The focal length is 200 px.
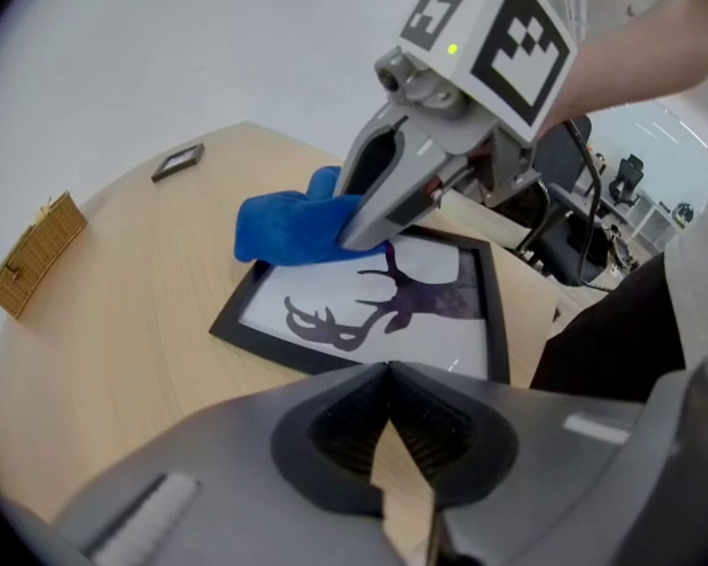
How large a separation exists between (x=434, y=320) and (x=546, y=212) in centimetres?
47.8

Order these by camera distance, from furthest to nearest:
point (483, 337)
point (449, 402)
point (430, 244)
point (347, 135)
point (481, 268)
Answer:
1. point (347, 135)
2. point (430, 244)
3. point (481, 268)
4. point (483, 337)
5. point (449, 402)

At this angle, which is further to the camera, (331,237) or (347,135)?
(347,135)

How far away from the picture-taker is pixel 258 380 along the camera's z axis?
0.406 ft

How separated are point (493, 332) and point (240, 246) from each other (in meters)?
0.200

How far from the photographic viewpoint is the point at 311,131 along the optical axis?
771 mm

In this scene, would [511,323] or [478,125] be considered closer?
[478,125]

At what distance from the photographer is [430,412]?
71 millimetres

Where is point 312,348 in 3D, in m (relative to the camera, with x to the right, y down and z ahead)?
(-0.027, 0.043, 0.129)

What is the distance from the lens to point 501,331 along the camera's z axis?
5.00 inches

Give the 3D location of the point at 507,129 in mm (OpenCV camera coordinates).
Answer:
(70, -72, 62)

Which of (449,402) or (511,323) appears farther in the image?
(511,323)

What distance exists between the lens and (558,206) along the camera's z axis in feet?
1.405

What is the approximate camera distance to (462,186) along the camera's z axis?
0.430ft

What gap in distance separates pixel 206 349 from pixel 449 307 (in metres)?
0.187

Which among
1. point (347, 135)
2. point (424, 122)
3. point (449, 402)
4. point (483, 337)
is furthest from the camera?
point (347, 135)

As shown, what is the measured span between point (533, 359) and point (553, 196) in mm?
697

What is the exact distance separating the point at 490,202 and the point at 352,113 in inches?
40.18

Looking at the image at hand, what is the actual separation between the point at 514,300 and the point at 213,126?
96.7 cm

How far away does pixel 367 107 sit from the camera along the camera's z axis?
816 mm

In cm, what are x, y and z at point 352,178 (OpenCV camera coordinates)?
(-0.2, -8.2, 14.8)

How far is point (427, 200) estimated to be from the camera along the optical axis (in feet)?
0.369

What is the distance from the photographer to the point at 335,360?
0.123 m
